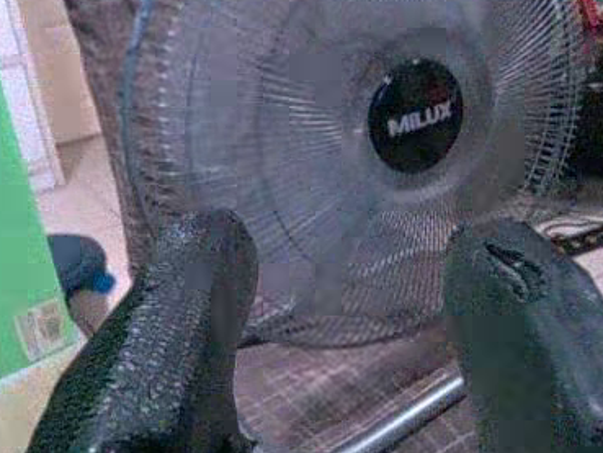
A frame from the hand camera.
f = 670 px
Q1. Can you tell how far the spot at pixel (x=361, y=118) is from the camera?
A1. About 51.1 centimeters from the camera.

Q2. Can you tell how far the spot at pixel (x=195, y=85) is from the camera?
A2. About 47.7 centimeters from the camera.

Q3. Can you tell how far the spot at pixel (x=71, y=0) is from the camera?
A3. About 70.7 centimeters from the camera.

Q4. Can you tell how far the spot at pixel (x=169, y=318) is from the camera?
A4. About 7.0 centimeters from the camera.

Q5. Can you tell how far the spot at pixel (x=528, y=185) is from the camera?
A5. About 61.2 centimeters from the camera.

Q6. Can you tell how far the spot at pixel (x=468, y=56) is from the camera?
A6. About 53.8 centimeters from the camera.

